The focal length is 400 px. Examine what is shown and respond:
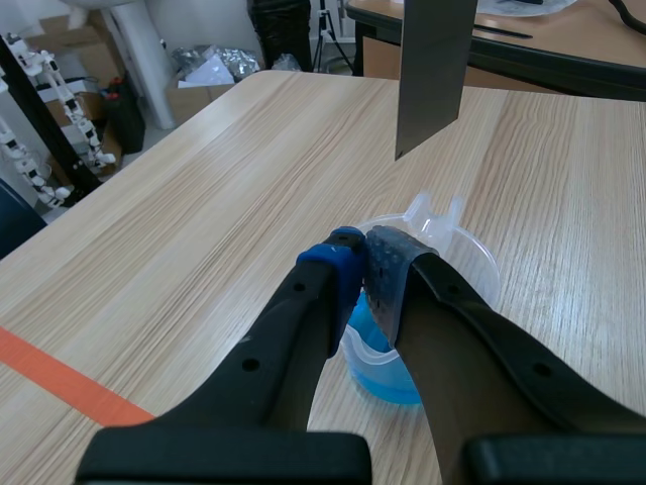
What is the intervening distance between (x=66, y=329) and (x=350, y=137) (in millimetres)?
351

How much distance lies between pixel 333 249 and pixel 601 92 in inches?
23.16

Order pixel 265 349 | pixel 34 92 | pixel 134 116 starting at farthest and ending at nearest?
pixel 134 116 > pixel 34 92 > pixel 265 349

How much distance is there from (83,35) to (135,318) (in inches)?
85.98

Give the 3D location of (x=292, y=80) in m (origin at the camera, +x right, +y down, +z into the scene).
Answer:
(-0.054, -0.267, 0.624)

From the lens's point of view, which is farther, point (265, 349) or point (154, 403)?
point (154, 403)

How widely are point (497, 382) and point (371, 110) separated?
1.640 ft

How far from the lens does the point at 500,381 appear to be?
69 mm

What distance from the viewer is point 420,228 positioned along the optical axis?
0.793 ft

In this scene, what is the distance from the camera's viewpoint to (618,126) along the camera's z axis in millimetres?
437

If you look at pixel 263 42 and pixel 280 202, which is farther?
pixel 263 42

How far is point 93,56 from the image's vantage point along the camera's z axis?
6.446 ft

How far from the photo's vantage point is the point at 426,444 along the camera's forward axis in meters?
0.228

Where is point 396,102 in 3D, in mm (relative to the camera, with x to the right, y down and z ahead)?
(94, -198, 533)

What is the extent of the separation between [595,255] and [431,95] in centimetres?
21.5

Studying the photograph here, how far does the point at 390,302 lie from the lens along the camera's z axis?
0.115 meters

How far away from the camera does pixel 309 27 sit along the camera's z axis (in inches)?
83.77

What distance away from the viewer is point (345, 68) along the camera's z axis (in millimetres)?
2321

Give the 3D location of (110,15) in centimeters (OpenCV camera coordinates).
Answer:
(-107.5, -116.5, 195.5)

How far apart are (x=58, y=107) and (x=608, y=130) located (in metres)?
1.925

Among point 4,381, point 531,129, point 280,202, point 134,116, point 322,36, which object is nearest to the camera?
point 4,381

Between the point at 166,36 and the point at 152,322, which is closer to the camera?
the point at 152,322

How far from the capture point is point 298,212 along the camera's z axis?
1.280 ft
